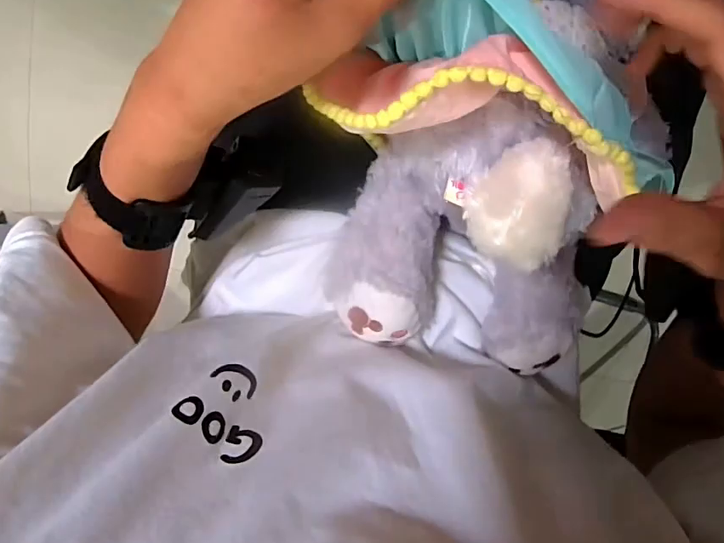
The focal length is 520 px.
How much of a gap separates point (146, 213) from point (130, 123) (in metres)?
0.05

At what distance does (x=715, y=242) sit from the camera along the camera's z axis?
158 millimetres

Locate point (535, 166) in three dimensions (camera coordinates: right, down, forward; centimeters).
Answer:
(7.6, -4.3, 21.6)

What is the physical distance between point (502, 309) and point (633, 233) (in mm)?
159

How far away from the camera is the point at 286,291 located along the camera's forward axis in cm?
34.0

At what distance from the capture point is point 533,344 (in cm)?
30.5

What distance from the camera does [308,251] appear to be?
33.3cm

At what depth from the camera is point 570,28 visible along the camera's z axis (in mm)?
230

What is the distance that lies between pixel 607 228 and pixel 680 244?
0.03 m

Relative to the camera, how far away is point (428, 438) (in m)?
0.25

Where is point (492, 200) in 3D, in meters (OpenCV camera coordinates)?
(0.057, -0.029, 0.220)

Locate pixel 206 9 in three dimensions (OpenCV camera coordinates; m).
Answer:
(-0.055, -0.093, 0.164)

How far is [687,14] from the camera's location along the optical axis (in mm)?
129

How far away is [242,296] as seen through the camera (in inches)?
13.95

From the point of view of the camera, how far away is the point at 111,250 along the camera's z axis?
0.869 ft
